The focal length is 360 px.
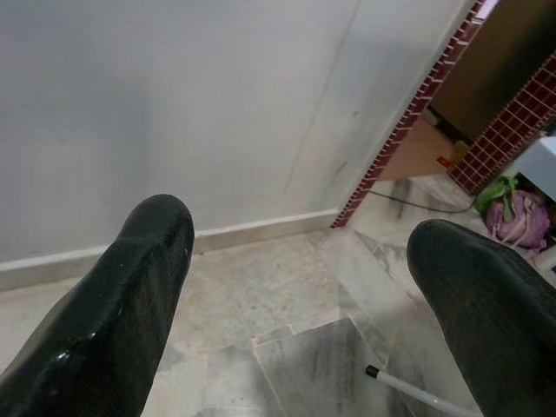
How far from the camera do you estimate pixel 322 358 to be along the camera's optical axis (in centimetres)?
90.9

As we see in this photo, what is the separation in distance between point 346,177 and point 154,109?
0.619m

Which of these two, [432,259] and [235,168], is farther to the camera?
[235,168]

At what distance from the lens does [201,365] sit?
0.813 meters

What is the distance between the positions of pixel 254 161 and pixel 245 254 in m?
0.317

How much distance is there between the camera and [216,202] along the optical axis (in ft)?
2.931

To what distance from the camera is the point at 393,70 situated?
839mm

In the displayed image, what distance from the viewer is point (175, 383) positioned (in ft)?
2.538

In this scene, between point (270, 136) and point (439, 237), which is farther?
point (270, 136)

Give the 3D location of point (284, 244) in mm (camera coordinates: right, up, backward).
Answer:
(17, -112, -1116)

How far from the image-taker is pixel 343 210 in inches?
46.28

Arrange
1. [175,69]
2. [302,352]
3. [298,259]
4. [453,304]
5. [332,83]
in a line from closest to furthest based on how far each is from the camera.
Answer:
[453,304], [175,69], [332,83], [302,352], [298,259]

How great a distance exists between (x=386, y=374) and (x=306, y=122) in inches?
26.14

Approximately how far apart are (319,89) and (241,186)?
29.9 cm

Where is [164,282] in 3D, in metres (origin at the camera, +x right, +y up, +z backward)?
(-0.025, -0.016, -0.077)

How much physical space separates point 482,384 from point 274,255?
3.307ft

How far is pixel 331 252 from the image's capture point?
115.7 cm

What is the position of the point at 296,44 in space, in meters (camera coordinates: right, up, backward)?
(0.034, 0.311, -0.669)

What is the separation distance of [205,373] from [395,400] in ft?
1.588

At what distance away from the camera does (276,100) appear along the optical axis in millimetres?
748

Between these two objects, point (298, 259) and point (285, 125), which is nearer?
point (285, 125)

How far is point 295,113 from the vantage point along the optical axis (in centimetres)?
79.9

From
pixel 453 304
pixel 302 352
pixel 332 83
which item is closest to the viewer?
pixel 453 304
